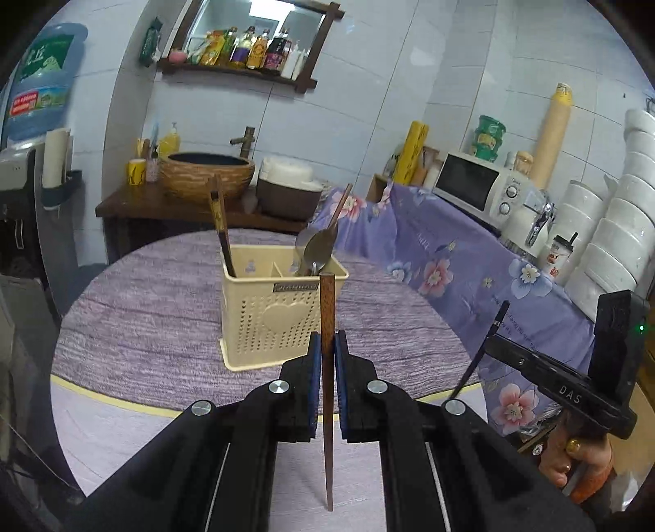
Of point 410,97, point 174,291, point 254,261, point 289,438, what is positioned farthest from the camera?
point 410,97

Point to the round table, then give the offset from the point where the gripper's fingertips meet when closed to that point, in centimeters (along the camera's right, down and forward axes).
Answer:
[143,311], offset (-29.9, 2.5, 19.4)

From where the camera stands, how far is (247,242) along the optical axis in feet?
2.034

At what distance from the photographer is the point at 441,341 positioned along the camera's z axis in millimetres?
487

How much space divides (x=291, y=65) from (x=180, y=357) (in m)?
1.178

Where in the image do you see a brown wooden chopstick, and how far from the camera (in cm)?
(328,311), 11.7 cm

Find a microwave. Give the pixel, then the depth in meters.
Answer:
(475, 192), 0.879 meters

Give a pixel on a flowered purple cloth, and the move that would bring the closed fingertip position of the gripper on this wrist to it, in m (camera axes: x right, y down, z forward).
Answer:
(450, 262), offset (0.454, -0.080, 0.722)

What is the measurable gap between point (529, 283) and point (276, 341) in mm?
735

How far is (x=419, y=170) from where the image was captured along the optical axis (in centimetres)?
118.5

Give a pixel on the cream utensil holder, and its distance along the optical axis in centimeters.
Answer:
[270,319], 27.9 centimeters

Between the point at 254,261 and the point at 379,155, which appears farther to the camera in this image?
the point at 379,155

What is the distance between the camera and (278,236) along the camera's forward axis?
70.1 centimetres

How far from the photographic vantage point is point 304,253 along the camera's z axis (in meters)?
0.307

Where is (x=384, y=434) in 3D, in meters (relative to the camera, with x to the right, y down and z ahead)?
(0.017, 0.048, 0.063)

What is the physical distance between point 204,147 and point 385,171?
1.005 metres

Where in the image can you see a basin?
(205, 174)

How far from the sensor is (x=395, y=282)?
2.138 ft

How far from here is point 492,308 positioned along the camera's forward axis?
676mm

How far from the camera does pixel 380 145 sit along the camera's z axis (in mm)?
1281

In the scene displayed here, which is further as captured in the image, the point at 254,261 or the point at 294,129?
the point at 294,129

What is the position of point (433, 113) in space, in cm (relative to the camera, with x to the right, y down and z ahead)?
(62.1, -95.0, 116.2)

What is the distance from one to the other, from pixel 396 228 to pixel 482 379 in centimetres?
75.5
